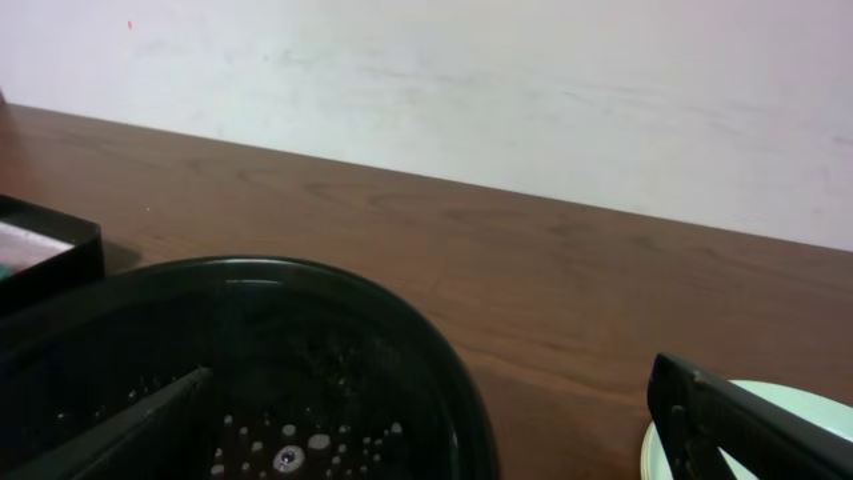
[request] tcp to the small rectangular tray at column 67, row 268 along the approach axis, how far
Round it.
[reply] 0.23 m.
[request] Checking alignment with the small rectangular tray: does the arm go left or right?
[reply] Left.
